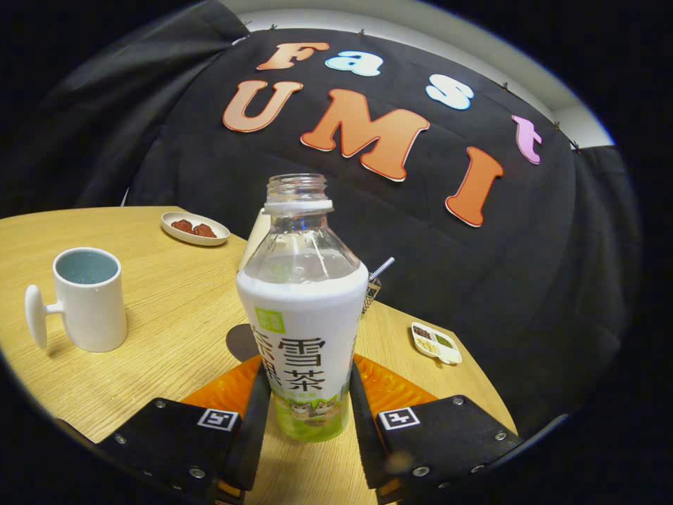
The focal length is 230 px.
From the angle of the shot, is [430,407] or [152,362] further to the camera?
[152,362]

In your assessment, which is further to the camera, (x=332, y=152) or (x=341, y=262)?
(x=332, y=152)

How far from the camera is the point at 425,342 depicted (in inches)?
16.84

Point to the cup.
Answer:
[87,298]

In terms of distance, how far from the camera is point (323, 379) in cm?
9.4

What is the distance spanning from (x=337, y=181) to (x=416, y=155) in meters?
0.26

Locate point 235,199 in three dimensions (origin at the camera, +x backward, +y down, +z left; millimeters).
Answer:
(-694, -206, 329)

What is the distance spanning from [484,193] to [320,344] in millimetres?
757

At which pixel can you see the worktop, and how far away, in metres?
[172, 308], 0.256 metres

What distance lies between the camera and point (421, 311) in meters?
0.68

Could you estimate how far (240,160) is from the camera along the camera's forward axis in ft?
2.20

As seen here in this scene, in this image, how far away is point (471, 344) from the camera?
0.68 metres

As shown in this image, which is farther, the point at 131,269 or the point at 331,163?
the point at 331,163

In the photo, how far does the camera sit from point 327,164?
2.106ft

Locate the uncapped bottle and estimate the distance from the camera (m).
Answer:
(303, 308), 0.076 m

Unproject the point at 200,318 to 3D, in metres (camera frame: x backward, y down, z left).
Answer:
(-0.269, 0.105, 0.188)

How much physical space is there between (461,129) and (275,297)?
0.85 metres

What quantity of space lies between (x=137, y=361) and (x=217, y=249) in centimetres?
35.6

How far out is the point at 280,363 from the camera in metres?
0.09

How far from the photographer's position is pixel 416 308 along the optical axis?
26.90 inches
